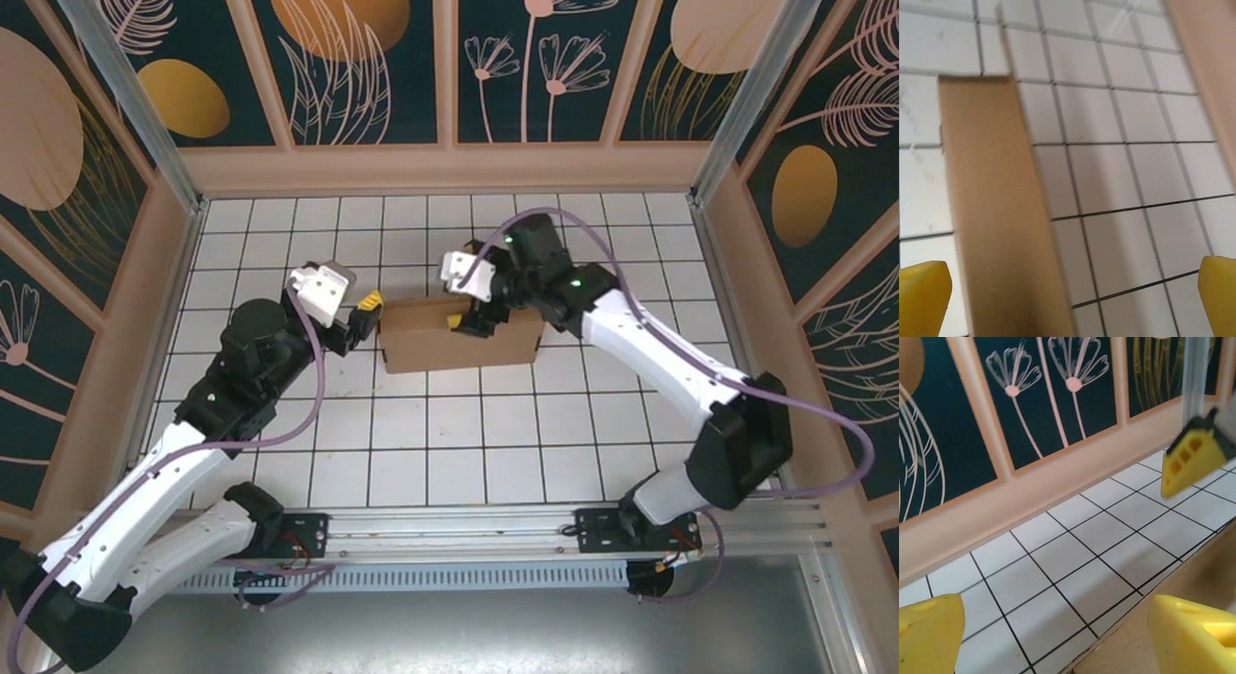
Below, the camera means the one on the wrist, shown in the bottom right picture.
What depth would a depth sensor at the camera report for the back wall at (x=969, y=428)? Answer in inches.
Around 21.1 inches
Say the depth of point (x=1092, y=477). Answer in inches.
Around 29.8 inches
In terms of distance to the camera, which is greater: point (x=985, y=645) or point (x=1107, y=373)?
Point (x=1107, y=373)
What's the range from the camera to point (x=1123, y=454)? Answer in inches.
Around 31.5 inches
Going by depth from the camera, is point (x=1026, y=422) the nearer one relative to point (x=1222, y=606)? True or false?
False
